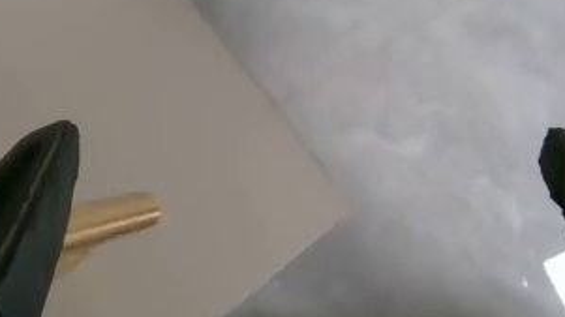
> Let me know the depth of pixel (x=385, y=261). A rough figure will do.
71 centimetres
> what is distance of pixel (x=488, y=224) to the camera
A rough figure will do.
69 centimetres
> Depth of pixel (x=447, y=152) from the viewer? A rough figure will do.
69 centimetres
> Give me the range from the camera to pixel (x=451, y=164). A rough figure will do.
69 centimetres
